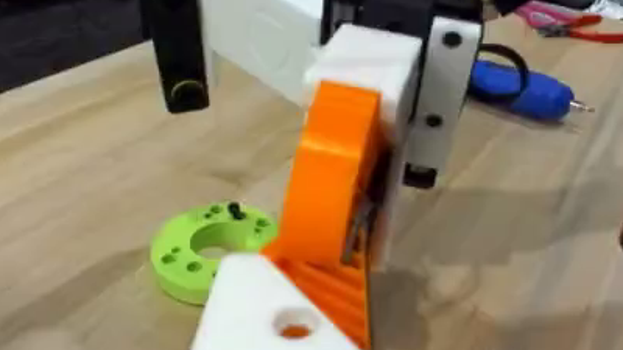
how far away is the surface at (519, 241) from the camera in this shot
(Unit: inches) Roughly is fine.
17 in
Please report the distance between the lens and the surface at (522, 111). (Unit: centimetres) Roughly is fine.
58 cm
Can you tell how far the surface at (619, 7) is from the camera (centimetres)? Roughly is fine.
142 cm
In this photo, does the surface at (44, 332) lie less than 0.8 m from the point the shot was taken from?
yes
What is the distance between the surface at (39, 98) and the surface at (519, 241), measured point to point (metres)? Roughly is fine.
0.49 m
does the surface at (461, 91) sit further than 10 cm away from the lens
yes
